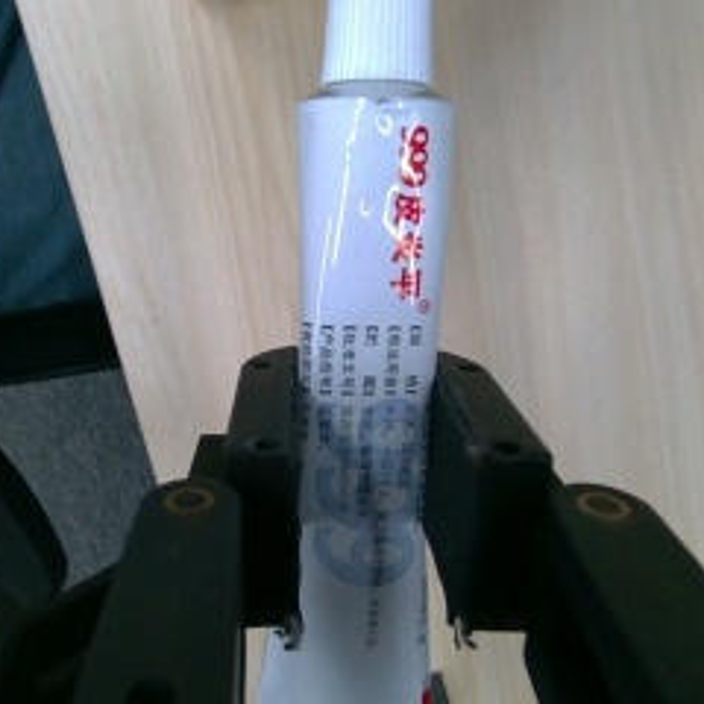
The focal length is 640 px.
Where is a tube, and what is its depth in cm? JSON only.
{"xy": [376, 121], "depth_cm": 8.4}
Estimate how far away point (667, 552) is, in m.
0.064
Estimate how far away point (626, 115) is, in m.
0.221
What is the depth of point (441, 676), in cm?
27.7
